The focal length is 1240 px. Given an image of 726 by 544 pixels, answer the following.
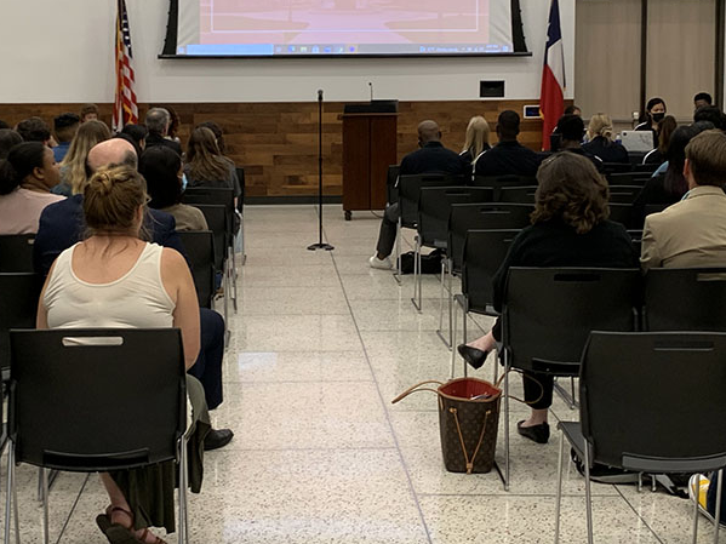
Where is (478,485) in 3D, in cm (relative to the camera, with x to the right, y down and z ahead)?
(43, 80, 471)

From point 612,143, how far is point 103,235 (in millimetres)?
7458

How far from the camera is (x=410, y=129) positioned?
14549mm

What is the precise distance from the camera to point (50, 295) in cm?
375

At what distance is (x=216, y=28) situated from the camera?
45.8 feet

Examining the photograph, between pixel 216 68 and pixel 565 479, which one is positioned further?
pixel 216 68

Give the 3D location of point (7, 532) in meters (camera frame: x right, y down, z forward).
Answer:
(-1.00, 0.73, 3.46)

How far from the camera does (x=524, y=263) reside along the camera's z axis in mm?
4865

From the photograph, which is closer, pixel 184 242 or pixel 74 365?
pixel 74 365

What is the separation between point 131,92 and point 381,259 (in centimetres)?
506

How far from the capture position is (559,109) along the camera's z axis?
14.2 metres

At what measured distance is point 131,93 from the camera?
44.8 feet

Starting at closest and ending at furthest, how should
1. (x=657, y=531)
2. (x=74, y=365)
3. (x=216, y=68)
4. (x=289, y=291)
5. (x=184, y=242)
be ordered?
(x=74, y=365) → (x=657, y=531) → (x=184, y=242) → (x=289, y=291) → (x=216, y=68)

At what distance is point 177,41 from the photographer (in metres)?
14.0

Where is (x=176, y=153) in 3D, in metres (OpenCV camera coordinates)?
(-0.81, -0.51, 5.34)

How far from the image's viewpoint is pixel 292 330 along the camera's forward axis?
7460 mm

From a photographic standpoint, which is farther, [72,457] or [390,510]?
[390,510]

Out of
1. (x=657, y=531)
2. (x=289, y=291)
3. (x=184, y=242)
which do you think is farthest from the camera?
(x=289, y=291)

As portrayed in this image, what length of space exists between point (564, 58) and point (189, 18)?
14.3 feet

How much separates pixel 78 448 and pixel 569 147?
19.8 ft

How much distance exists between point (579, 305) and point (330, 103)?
10106 mm

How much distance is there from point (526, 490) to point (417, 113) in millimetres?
10141

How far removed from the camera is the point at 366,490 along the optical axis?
4618 mm
